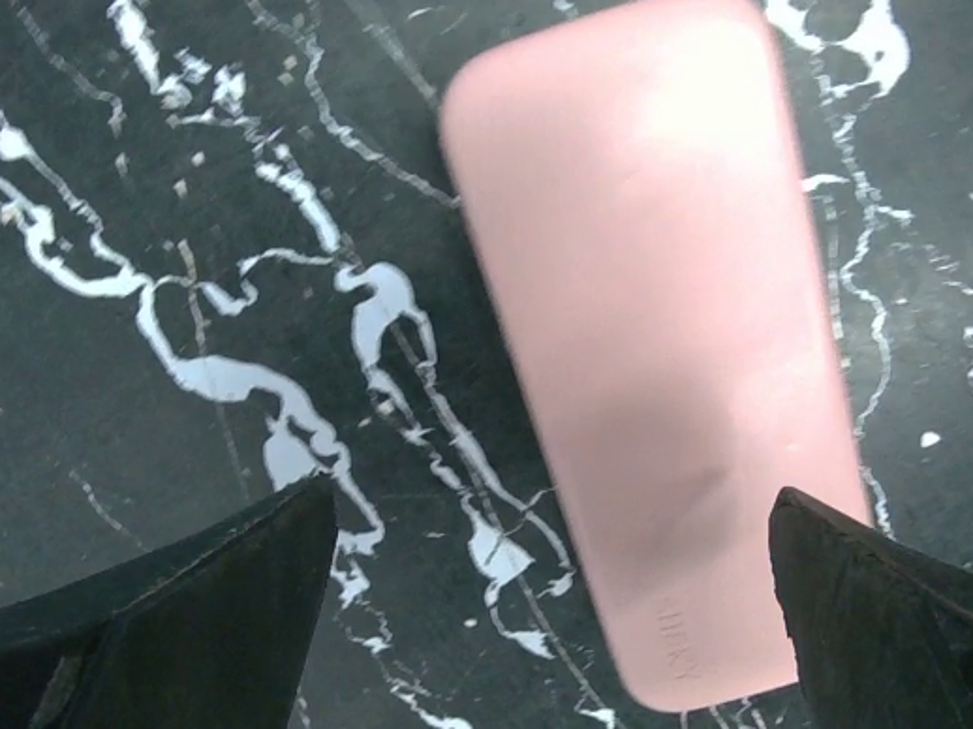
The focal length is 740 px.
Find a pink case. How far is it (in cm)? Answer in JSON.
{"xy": [622, 151], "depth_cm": 14.6}
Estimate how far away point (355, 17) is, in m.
0.166
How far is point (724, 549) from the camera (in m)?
0.172
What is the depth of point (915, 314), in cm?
18.8
